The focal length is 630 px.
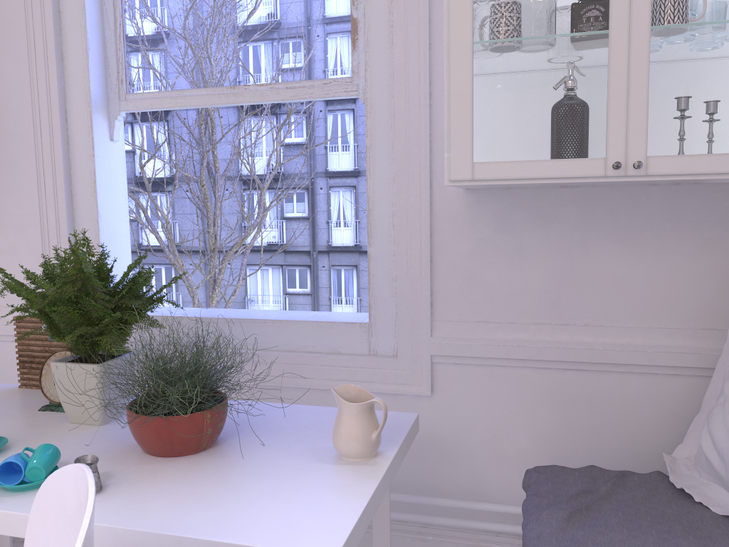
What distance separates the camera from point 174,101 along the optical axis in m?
2.29

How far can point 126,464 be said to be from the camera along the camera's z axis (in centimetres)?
143

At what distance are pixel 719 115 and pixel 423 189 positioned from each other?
825 millimetres

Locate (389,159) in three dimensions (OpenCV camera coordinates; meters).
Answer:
(0.08, -0.36, 2.00)

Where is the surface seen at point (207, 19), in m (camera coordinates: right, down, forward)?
(-0.56, -0.90, 2.24)

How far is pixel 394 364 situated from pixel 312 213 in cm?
369

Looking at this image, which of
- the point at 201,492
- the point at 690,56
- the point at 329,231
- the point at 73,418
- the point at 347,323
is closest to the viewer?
the point at 201,492

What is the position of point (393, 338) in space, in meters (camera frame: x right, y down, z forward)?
(0.09, 0.21, 2.06)

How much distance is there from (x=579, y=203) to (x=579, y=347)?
421mm

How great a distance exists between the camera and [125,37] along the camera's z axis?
2330mm

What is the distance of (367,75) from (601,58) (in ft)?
2.60

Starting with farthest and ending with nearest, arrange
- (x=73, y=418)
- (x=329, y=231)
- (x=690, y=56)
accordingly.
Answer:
(x=329, y=231)
(x=73, y=418)
(x=690, y=56)

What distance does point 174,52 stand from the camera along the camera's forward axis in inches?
89.9

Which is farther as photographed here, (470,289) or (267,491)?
(470,289)

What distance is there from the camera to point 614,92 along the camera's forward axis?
1412mm

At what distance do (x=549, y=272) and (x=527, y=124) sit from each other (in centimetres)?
56

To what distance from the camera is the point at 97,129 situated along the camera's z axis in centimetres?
230

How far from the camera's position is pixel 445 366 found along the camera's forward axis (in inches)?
78.3

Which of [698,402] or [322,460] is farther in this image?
[698,402]

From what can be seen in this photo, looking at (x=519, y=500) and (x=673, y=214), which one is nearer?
(x=673, y=214)

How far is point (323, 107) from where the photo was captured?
5453 mm

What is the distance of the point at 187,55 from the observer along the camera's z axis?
2270mm

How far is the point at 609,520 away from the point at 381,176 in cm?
116
